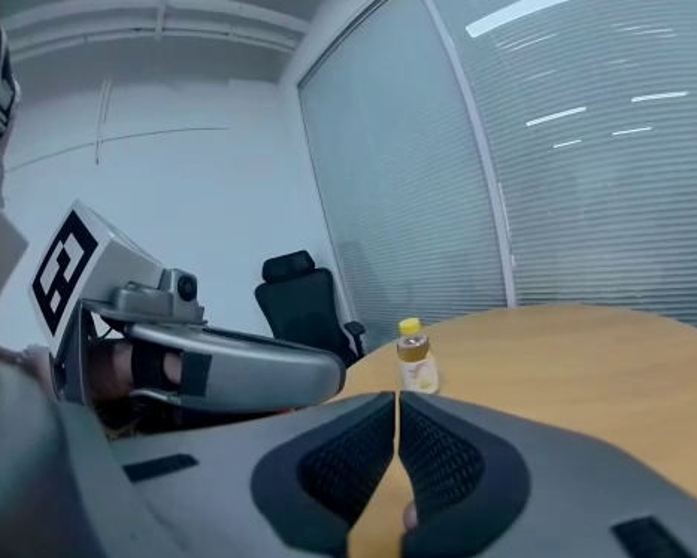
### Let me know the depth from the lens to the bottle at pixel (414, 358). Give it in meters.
0.40

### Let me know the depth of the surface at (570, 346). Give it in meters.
0.36

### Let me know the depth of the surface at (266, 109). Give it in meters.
1.50

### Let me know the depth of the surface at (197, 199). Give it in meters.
1.32

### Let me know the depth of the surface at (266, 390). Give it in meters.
0.10

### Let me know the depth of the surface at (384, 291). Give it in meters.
1.25

